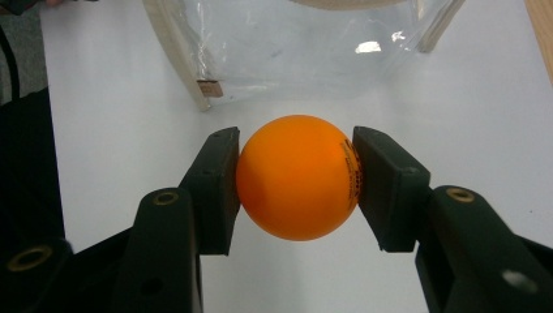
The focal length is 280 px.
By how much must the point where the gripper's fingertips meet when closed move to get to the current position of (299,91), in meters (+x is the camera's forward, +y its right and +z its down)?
(0.171, 0.014, -0.071)

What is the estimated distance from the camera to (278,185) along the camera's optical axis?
0.086m

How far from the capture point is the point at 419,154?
0.883ft

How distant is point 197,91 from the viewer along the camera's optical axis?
0.244 meters

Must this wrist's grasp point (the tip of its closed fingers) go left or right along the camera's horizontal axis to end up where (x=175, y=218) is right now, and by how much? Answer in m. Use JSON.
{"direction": "left", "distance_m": 0.032}

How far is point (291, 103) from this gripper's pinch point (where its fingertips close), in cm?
18.1

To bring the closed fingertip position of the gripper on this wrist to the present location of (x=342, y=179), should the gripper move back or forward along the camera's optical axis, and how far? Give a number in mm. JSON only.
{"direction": "back", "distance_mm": 26}

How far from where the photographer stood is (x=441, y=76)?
27.4cm

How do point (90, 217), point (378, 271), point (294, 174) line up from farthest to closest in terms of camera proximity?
point (90, 217), point (378, 271), point (294, 174)

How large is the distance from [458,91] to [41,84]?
1.310 m

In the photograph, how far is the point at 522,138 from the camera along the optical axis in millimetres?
263

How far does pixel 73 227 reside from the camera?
286 mm

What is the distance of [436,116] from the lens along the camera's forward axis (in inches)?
10.68

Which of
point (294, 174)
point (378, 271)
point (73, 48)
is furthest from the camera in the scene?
point (73, 48)

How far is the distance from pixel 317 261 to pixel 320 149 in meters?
0.208

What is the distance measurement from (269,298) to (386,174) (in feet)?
0.757

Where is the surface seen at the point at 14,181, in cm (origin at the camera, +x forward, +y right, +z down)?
(40.5, -37.6, 3.7)

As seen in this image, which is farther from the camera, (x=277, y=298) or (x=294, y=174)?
(x=277, y=298)

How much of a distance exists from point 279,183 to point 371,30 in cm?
25.7

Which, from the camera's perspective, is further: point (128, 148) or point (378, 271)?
point (128, 148)

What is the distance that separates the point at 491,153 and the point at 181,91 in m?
0.307

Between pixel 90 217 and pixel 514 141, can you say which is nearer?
pixel 514 141

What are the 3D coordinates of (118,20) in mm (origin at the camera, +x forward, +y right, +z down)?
(306, -172, -148)

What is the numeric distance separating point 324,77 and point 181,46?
148 mm

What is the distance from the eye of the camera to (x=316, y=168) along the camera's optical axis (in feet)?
0.280

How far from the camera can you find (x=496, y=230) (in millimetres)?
60

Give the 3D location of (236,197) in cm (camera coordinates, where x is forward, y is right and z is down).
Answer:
(9.5, -1.3, 1.4)
